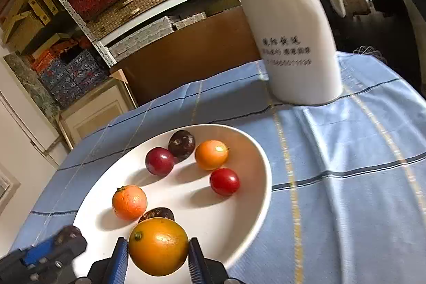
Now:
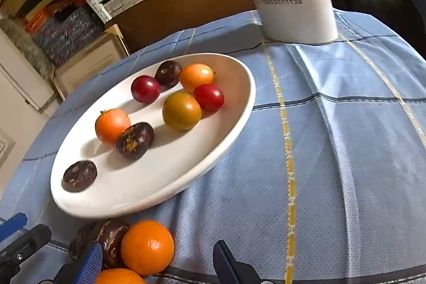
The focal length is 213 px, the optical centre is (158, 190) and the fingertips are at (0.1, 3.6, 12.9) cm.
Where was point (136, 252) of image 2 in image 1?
out of view
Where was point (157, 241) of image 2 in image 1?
out of view
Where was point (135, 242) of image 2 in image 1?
out of view
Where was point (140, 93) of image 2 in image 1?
[155, 166]
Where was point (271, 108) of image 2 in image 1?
[283, 189]
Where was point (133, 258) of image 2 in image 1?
out of view
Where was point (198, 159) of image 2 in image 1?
[218, 252]
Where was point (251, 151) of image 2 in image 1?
[264, 238]
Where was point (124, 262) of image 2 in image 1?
out of view
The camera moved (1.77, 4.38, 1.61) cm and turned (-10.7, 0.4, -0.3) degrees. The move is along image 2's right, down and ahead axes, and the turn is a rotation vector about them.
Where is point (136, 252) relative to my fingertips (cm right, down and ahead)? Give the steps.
Match in image 1: out of view, so can't triangulate
Depth by eye ≈ 12.9 cm
Right of the camera ≈ -1.4 cm
Down from the camera ≈ 3.9 cm
Offset = (right, down, depth) − fingertips = (-1.4, 3.9, 12.9) − (0.1, 3.6, 12.9) = (-1.5, 0.3, 0.0) cm
Between the fingers? yes
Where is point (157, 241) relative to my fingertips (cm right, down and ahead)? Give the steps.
Match in image 1: out of view, so can't triangulate
Depth by eye ≈ 13.0 cm
Right of the camera = (x − centre x) × depth ÷ focal length = (157 − 158) × 13.0 ÷ 213 = -0.1 cm
Down from the camera = (y − centre y) × depth ÷ focal length = (241 − 190) × 13.0 ÷ 213 = 3.1 cm
Offset = (right, down, depth) − fingertips = (-0.1, 3.1, 13.0) − (0.1, 3.6, 12.9) = (-0.2, -0.5, 0.1) cm
Between the fingers? yes
